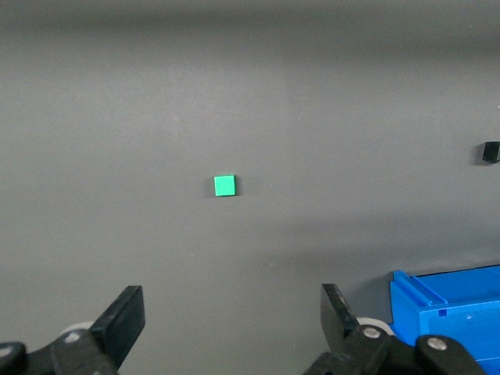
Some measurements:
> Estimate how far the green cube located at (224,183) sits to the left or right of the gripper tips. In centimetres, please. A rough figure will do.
left: 4
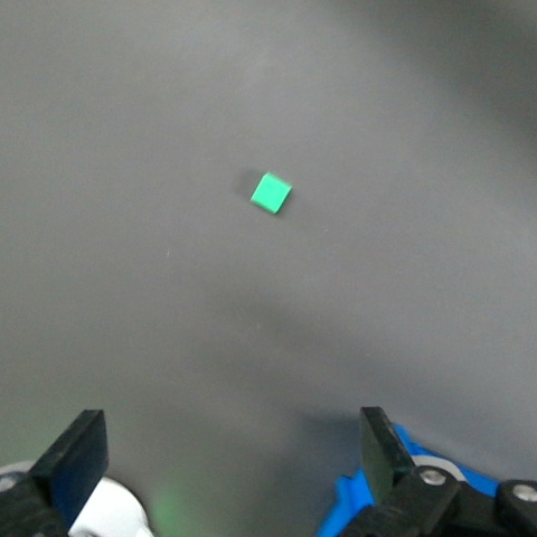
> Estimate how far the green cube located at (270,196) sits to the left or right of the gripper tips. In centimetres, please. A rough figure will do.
right: 2
